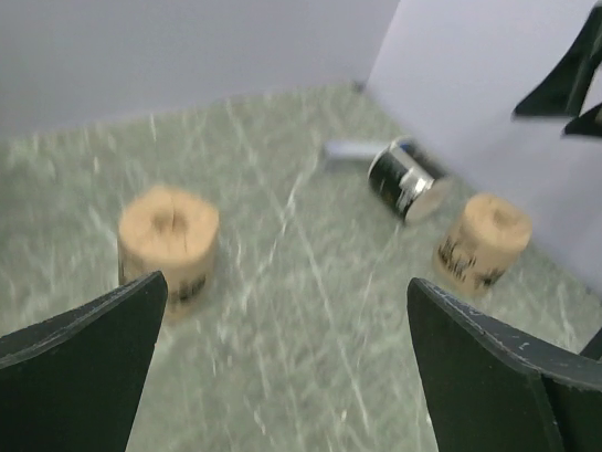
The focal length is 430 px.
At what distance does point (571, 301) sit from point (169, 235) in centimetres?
64.9

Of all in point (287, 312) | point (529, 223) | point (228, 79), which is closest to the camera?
point (287, 312)

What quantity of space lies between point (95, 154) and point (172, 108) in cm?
17.6

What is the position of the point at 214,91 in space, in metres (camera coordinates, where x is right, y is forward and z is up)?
(-0.159, 0.801, 0.248)

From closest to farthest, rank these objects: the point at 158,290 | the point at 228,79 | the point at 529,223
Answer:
the point at 158,290 < the point at 529,223 < the point at 228,79

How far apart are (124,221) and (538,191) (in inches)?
28.07

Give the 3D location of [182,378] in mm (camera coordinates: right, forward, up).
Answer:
(-127, 461, -164)

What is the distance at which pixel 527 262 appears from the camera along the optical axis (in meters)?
0.743

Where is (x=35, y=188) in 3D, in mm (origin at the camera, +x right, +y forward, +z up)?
(-356, 578, 50)

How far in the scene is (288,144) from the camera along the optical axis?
2.585 feet

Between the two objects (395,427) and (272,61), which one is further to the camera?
(272,61)

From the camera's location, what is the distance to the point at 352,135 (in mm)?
863

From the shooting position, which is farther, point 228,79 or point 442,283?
point 228,79

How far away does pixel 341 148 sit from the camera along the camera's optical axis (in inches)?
29.32

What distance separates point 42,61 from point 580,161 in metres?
0.842

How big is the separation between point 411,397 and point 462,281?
0.204m

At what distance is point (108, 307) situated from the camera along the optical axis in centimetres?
10.8

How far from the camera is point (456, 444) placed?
10.1 cm

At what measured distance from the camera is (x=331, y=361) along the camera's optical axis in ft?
1.704

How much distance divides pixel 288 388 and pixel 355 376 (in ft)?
0.278

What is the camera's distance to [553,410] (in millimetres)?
62

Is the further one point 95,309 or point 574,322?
point 574,322

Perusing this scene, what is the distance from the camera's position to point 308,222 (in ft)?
2.191
